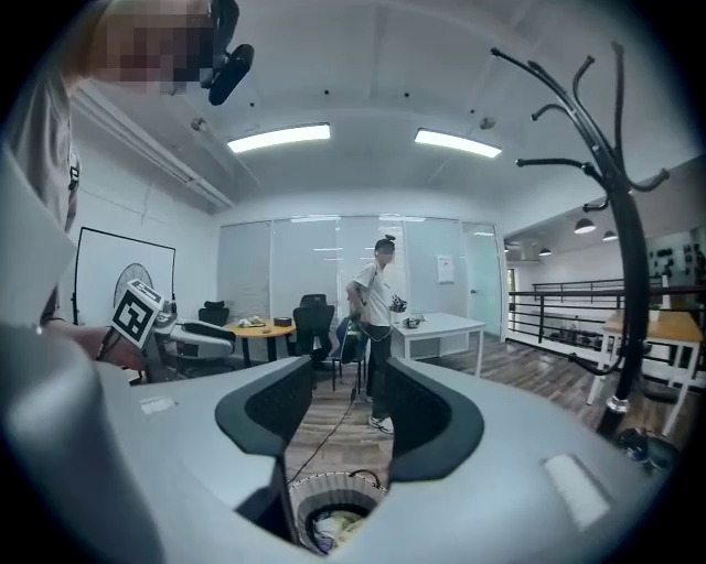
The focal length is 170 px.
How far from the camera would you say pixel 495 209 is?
2.541m

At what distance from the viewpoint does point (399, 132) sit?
1939mm

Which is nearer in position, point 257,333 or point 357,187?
point 257,333

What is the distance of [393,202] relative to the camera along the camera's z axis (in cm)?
254.4

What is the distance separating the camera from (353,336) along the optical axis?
4.726 feet

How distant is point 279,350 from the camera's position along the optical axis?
7.777 ft

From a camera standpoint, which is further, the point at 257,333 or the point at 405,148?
the point at 405,148

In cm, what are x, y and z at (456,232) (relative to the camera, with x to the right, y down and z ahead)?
(179.9, -75.9, 253.3)

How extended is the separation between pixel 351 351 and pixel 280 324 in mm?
990

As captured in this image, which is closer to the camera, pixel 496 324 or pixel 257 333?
pixel 257 333

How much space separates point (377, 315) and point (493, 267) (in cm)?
270.3

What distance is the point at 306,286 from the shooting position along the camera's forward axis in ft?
8.110

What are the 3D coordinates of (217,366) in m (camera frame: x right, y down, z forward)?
(-2.017, 1.354, 1.955)

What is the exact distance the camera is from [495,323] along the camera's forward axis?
8.128 ft

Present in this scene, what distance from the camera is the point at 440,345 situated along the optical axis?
2.357 metres

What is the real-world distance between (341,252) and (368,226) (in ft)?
1.979

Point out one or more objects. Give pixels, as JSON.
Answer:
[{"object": "basket", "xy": [329, 489]}]

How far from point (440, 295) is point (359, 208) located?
1.903 metres
